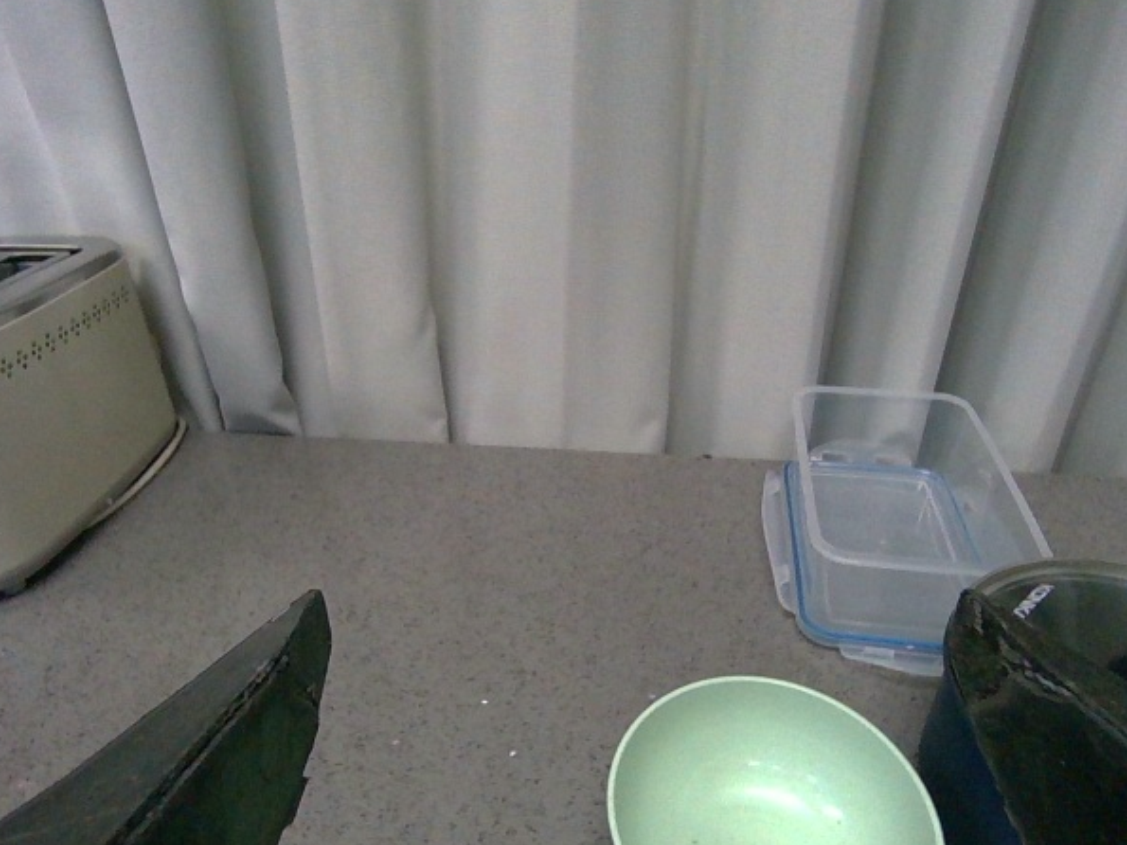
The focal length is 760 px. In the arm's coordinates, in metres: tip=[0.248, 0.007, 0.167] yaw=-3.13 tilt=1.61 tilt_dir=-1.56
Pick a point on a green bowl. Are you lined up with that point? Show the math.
Green bowl: at (777, 789)
Spot straight below the gripper: below the picture
Offset right in the picture ≈ 0.086 m
Offset up in the picture ≈ 0.161 m
Picture right, in the arm's axes = (cos(yaw), sin(yaw)) = (cos(-3.13), sin(-3.13)) = (-1.000, -0.012)
Picture up, in the arm's axes = (-sin(yaw), cos(yaw)) = (0.012, -1.000)
Move = offset right × picture right + offset up × picture up = 0.086 × (-1.000, -0.012) + 0.161 × (0.012, -1.000) = (-0.084, -0.162) m
New position = tip + move = (0.248, 0.007) + (-0.084, -0.162) = (0.164, -0.155) m
Length of the move = √((-0.084)² + (-0.162)²) = 0.182 m
Lined up (within 0.02 m)? 0.182 ≥ 0.02, so no
